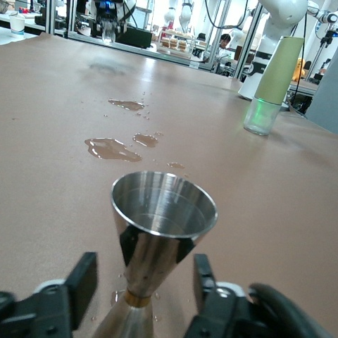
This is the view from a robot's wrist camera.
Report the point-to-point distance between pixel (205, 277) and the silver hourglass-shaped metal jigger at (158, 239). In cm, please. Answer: 4.2
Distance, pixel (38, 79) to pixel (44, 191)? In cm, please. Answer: 50.3
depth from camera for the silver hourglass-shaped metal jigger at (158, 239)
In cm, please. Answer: 10.4
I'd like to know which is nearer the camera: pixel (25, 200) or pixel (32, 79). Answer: pixel (25, 200)
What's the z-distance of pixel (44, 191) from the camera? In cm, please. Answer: 29.4
